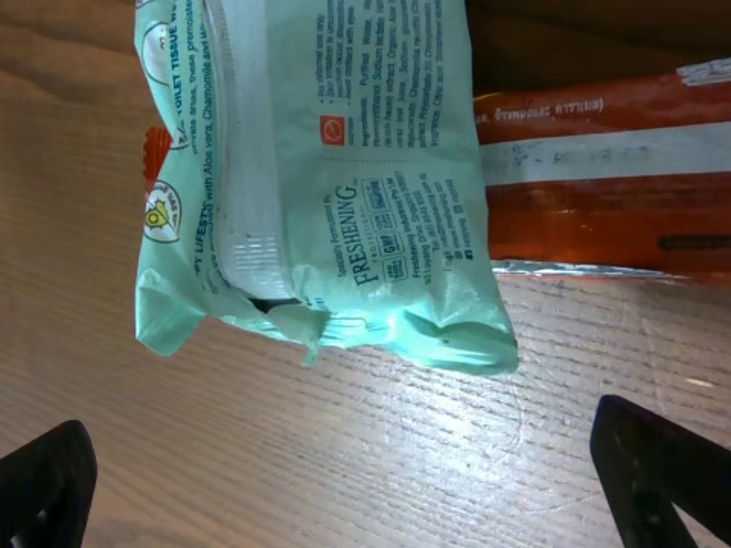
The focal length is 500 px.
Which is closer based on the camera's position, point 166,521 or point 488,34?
point 488,34

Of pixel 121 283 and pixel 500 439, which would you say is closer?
pixel 500 439

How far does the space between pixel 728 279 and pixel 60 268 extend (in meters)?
0.220

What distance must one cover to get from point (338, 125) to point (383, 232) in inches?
0.82

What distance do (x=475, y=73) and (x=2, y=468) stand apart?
4.84 inches

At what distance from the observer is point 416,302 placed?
9.2 centimetres

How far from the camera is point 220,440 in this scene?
7.47 inches

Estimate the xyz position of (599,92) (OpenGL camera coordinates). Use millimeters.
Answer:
(47, 37, -103)

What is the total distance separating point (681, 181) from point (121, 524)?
0.864 feet

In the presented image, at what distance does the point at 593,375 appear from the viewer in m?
0.133

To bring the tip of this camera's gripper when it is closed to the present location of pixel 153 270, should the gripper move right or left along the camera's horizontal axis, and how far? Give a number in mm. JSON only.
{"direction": "left", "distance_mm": 35}

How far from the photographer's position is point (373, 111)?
3.62 inches

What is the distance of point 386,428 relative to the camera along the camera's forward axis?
0.527 feet

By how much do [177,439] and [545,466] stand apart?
0.141 metres

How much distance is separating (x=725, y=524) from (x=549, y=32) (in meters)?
0.100

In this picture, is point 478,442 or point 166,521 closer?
point 478,442

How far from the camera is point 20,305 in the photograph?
214mm

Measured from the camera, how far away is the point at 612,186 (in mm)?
100

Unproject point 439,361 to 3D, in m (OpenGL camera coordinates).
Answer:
(0.014, -0.017, -0.095)

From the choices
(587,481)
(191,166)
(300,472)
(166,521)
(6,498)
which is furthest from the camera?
(166,521)

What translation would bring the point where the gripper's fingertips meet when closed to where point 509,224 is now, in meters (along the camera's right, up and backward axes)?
(0.038, 0.045, -0.013)

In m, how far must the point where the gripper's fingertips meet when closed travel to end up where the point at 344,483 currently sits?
0.087

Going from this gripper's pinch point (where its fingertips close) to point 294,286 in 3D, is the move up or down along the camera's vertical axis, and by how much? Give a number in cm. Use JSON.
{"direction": "up", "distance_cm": 3.2}

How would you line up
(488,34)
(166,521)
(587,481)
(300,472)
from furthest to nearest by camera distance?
(166,521), (300,472), (587,481), (488,34)

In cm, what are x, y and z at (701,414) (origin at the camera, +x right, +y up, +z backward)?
(8.2, -3.4, -12.6)

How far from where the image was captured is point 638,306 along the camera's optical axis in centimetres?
12.4

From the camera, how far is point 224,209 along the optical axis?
0.278 feet
